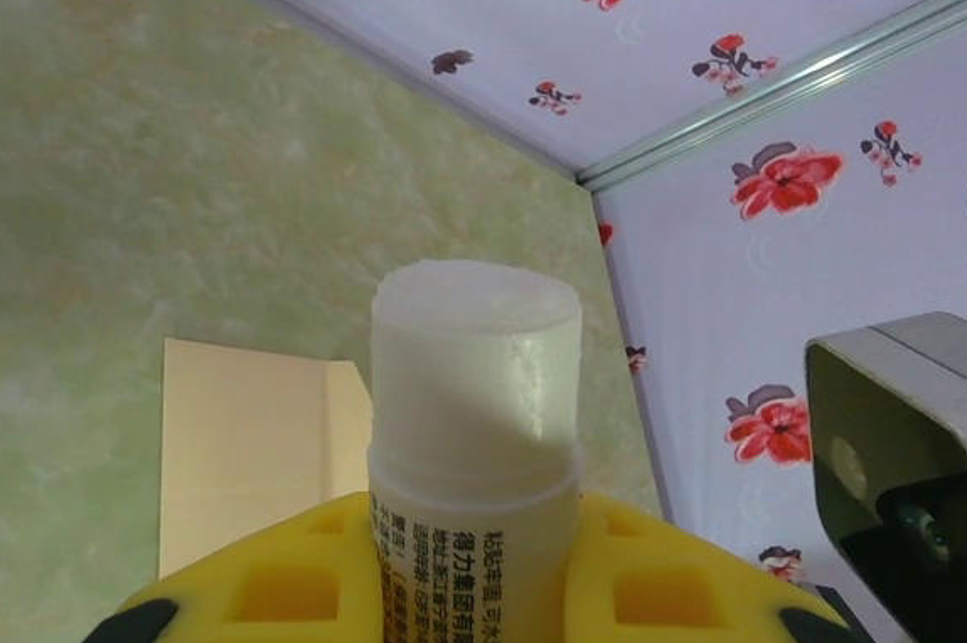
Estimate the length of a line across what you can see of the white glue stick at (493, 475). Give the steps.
True span ≈ 2.3 cm
Opposite edges: (369, 474), (578, 476)
Span in the image = √((578 − 369)² + (476 − 474)²) = 209 px
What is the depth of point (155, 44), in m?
0.412
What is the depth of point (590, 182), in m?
0.890
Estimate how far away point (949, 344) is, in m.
0.104
